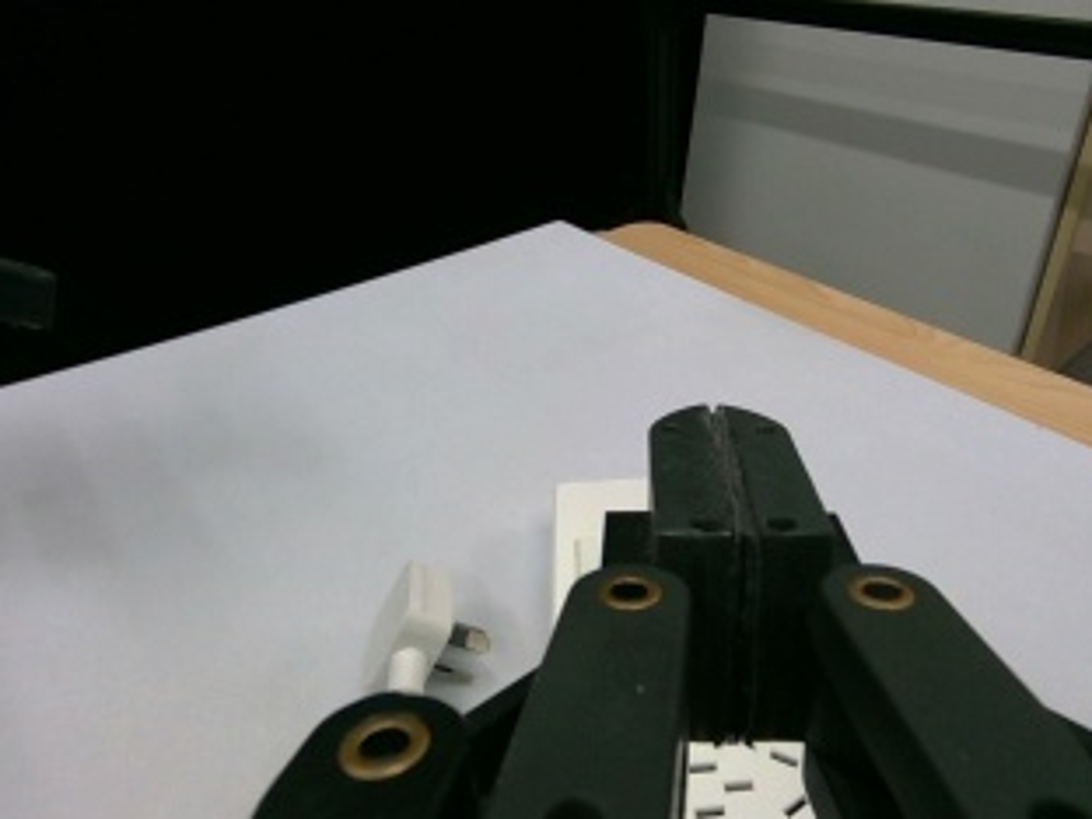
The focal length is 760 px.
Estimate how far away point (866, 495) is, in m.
0.342
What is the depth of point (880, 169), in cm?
147.1
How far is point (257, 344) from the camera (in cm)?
46.4
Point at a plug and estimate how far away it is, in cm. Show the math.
Position in the image: (418, 631)
Opposite edges: (373, 665), (451, 611)
Apparent span = sqrt((451 - 373)**2 + (665 - 611)**2) = 95 px
Physical span ~ 2.9 cm
Depth = focal length * physical span / apparent span = 760 * 2.9 / 95 = 23.2 cm
